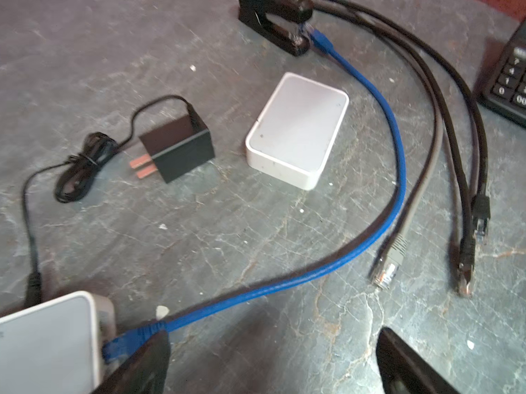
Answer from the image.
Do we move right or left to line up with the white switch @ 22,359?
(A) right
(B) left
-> B
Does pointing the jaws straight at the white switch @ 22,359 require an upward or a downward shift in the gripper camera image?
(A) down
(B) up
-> A
